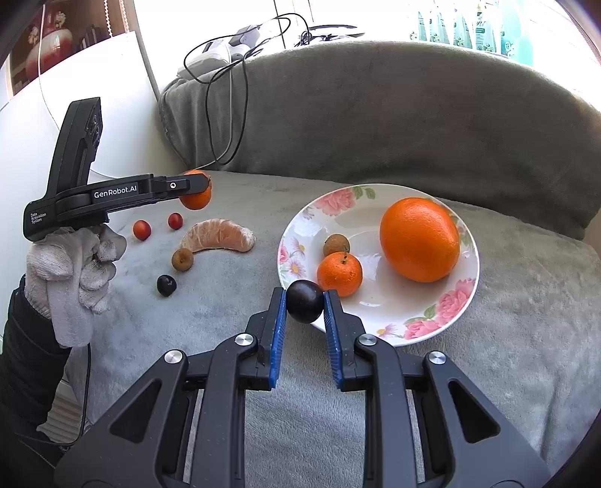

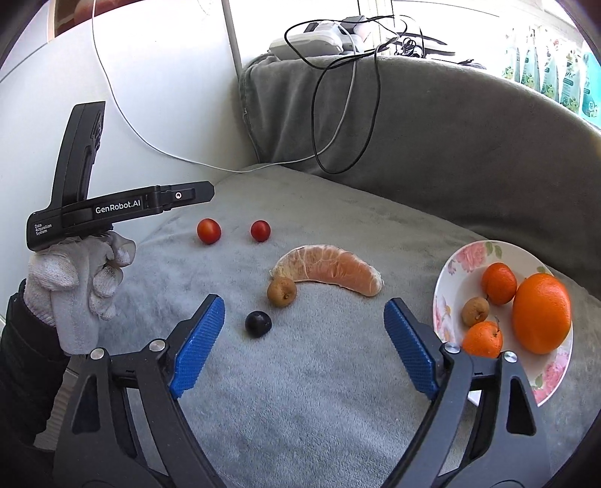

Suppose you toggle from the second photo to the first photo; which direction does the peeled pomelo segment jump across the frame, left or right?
Left.
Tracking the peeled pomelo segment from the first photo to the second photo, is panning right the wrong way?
No.
